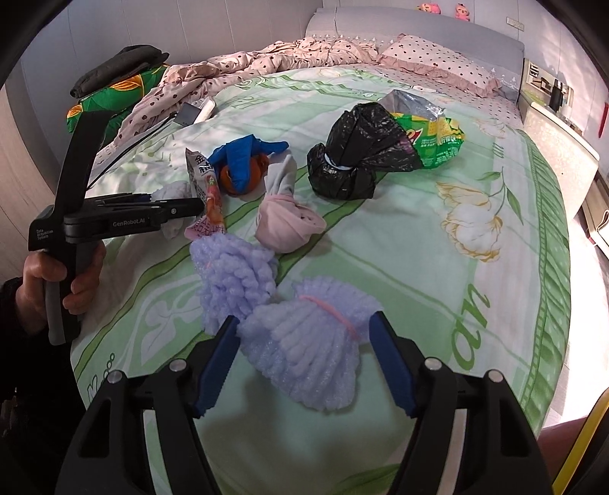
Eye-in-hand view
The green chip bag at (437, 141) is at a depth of 0.211 meters.
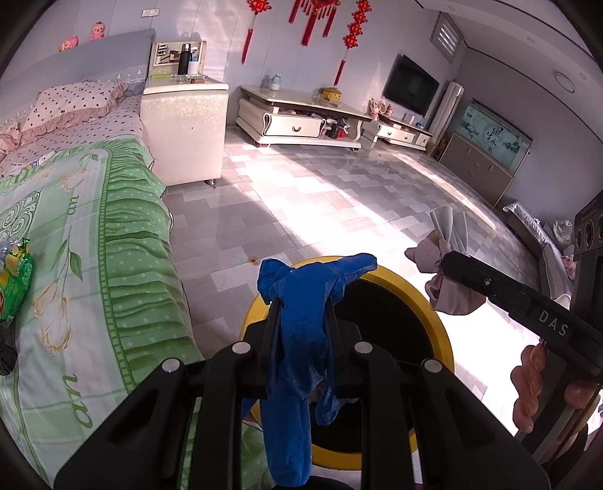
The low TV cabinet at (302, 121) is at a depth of 1.830 meters.
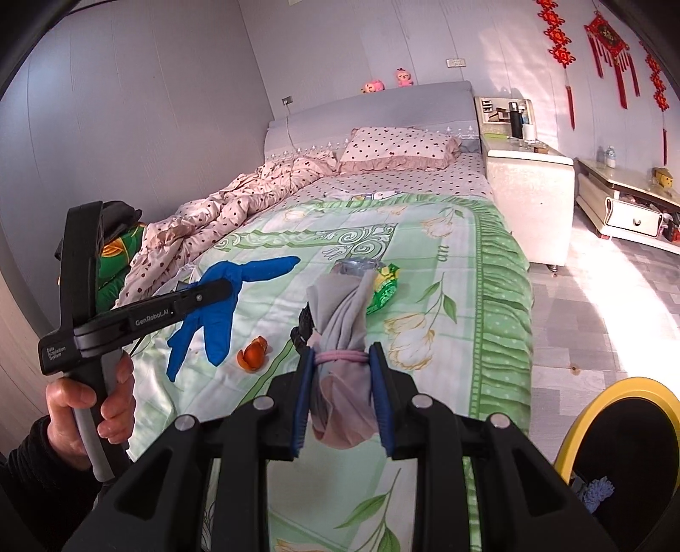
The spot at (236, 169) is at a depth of 2.116 meters.
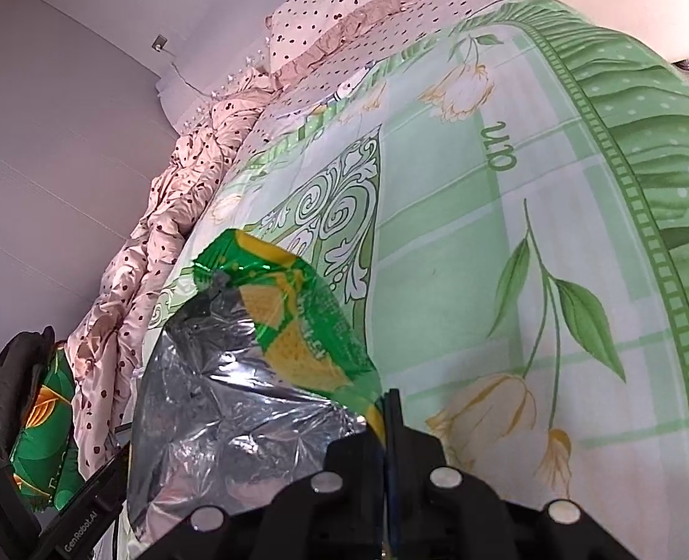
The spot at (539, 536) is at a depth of 0.054 meters.
